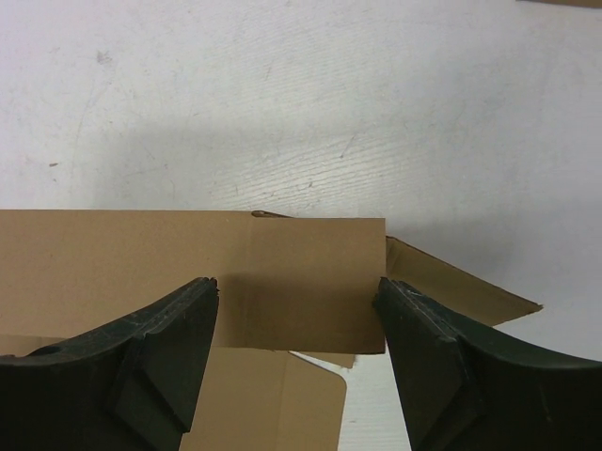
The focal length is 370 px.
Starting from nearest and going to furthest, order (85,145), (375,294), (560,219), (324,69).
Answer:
(375,294)
(560,219)
(324,69)
(85,145)

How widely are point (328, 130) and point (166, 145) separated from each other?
16.3cm

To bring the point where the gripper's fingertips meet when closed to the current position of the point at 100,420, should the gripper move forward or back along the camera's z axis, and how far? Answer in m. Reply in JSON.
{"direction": "back", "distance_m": 0.085}

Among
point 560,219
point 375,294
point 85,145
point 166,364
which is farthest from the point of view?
point 85,145

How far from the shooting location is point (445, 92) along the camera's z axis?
0.948 feet

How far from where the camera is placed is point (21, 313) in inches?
6.83

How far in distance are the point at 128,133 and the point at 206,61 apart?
11.0cm

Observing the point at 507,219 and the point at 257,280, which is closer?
the point at 257,280

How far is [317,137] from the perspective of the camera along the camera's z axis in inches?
12.60

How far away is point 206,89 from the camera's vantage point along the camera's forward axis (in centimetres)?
34.7

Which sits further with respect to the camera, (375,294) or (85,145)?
(85,145)

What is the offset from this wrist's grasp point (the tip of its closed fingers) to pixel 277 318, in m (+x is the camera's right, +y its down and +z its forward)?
(-0.006, 0.020, 0.005)

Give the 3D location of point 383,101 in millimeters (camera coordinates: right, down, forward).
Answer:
(69, -101, 302)

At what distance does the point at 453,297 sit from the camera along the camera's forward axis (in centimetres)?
24.5

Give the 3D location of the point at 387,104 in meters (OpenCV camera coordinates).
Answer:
(0.072, -0.098, 0.302)

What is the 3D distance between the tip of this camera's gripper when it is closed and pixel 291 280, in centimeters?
0.8

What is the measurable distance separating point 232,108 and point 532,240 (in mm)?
273

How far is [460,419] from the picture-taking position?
0.255ft

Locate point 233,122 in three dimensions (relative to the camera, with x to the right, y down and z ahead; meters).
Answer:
(-0.060, -0.094, 0.341)

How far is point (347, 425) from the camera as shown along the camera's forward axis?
0.327 meters

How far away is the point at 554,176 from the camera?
0.271 metres

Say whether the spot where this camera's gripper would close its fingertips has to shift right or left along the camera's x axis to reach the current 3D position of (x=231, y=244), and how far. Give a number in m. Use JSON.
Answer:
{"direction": "left", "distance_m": 0.027}

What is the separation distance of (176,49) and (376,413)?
383 millimetres

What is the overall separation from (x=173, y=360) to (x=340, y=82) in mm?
272

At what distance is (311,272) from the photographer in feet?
0.509

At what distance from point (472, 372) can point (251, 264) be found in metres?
0.104
